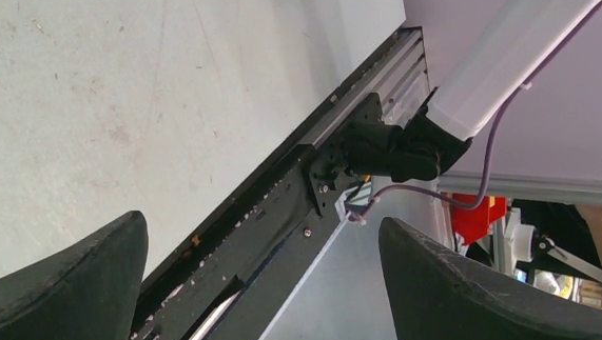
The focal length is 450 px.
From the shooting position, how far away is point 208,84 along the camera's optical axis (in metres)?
0.380

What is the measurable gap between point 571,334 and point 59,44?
29.7cm

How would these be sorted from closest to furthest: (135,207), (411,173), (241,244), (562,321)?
(562,321), (135,207), (241,244), (411,173)

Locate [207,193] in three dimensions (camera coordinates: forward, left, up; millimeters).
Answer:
(386, 81, -20)

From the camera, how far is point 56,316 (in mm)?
82

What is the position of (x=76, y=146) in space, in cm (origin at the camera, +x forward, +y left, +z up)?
(28.4, 14.6, 1.5)

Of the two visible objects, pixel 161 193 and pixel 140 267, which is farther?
pixel 161 193

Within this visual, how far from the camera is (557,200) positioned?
32.25 inches

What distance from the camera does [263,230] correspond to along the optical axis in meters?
0.452

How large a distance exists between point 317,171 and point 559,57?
1.469 ft

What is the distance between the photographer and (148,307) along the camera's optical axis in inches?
13.39

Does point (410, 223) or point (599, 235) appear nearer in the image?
point (410, 223)

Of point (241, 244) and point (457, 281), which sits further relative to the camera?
point (241, 244)

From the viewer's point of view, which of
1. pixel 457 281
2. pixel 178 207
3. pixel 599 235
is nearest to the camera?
pixel 457 281

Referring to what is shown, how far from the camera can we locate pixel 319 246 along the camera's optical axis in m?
0.540

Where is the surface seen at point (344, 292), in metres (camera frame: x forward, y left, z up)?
(0.605, -0.056, -0.162)

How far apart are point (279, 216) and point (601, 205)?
61.3 cm

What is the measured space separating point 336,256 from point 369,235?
0.095 m

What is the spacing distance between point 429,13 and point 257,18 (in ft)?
1.409

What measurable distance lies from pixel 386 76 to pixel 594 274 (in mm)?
1111

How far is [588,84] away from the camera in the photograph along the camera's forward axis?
0.712 metres

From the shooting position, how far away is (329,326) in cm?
57.8

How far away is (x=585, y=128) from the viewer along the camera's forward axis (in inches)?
29.52
